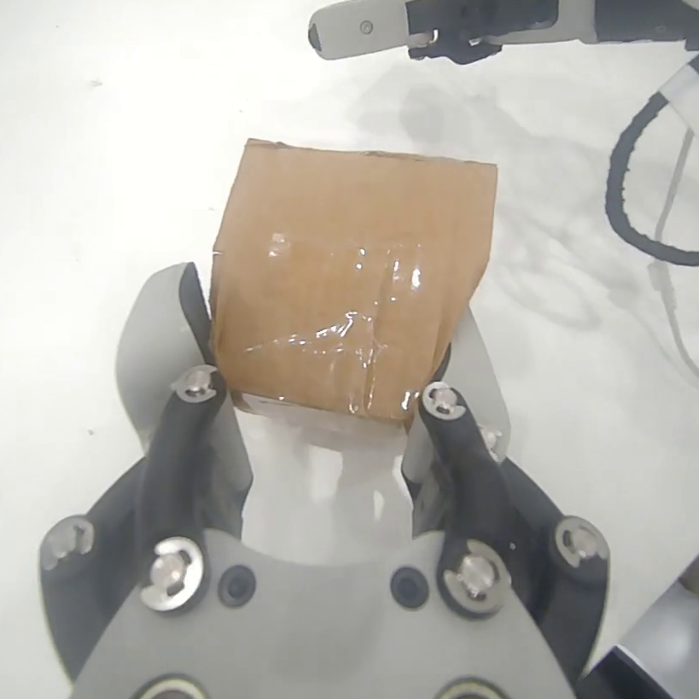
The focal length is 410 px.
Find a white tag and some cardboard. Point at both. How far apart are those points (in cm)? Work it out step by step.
White tag: pixel (687, 93), depth ≈ 12.0 cm
Cardboard: pixel (349, 262), depth ≈ 11.6 cm
Offset in the image plane ≈ 11.9 cm
Depth offset = 12.0 − 11.6 = 0.4 cm
Straight-line distance = √(offset in the image plane² + depth offset²) = √(11.9² + 0.4²) = 11.9 cm
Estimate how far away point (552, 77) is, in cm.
28.5
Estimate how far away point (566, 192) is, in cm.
24.5
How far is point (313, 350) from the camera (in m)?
0.112
